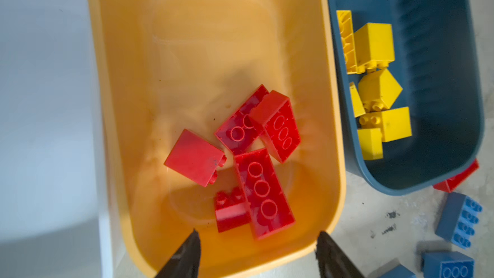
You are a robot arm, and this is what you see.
If the red lego near (x=194, y=158) and the blue brick near (x=448, y=268) swapped places, which way would the red lego near (x=194, y=158) have to move across the image, left or right?
right
Which sideways error, right or left from the camera's view, does the gripper have when the red lego near (x=194, y=158) is the reference?
right
Turning the camera which way, left or right, would fail to move the blue brick near (x=448, y=268) toward the centre of the frame?
left
